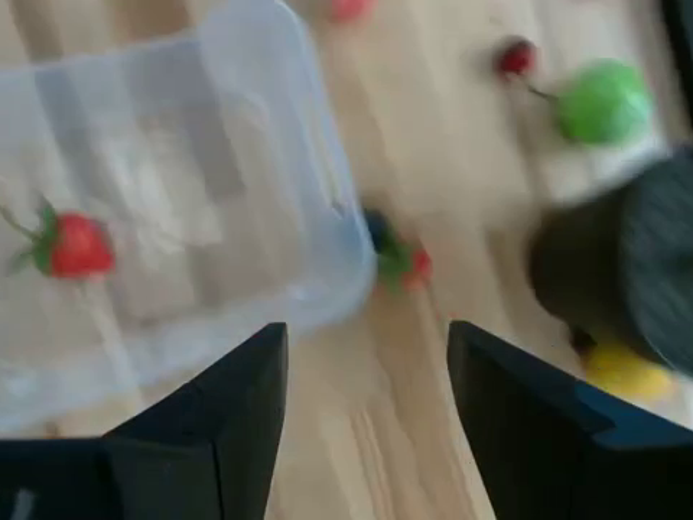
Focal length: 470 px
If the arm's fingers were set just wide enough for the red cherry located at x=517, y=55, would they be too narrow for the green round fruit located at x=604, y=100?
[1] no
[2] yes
2
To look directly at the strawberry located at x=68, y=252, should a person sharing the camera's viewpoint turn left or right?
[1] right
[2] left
2
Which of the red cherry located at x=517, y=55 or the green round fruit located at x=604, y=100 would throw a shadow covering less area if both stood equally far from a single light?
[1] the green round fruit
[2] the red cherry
2
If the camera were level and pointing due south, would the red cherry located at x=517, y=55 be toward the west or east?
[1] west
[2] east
1
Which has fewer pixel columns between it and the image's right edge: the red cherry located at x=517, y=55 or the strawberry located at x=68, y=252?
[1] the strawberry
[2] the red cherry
2
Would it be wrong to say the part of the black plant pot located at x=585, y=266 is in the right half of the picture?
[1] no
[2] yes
1
